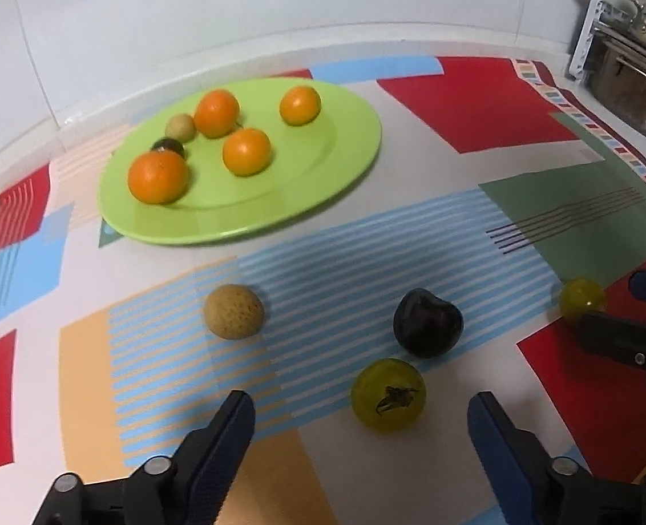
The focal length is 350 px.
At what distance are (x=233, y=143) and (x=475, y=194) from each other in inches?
6.44

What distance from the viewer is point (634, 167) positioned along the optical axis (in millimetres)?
260

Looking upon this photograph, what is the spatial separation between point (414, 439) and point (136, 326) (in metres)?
0.151

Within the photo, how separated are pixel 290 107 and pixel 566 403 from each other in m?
0.269

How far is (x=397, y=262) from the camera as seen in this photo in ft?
0.606

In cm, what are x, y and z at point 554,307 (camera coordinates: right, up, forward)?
(12.6, -2.2, 16.0)

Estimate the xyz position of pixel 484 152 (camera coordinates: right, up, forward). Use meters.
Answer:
(0.127, 0.093, 0.252)

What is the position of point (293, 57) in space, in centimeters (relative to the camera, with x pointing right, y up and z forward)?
(-3.6, 21.4, 32.0)

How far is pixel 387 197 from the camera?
8.58 inches

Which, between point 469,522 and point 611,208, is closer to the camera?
point 469,522

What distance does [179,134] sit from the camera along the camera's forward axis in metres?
0.259

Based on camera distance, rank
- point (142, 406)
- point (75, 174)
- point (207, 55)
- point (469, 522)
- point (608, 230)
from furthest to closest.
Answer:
1. point (207, 55)
2. point (75, 174)
3. point (608, 230)
4. point (142, 406)
5. point (469, 522)

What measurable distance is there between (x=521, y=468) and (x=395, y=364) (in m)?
0.068

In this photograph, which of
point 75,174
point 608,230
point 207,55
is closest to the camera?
point 608,230

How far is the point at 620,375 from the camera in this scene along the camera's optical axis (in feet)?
0.427

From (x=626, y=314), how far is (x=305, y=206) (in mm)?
205

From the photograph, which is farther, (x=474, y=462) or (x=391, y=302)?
(x=391, y=302)

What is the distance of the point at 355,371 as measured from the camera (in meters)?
0.148

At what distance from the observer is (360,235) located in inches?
7.81

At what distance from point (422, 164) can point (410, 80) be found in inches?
6.41

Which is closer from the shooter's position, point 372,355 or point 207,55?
point 372,355

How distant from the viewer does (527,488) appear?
5.5 cm

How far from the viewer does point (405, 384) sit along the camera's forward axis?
0.118 meters
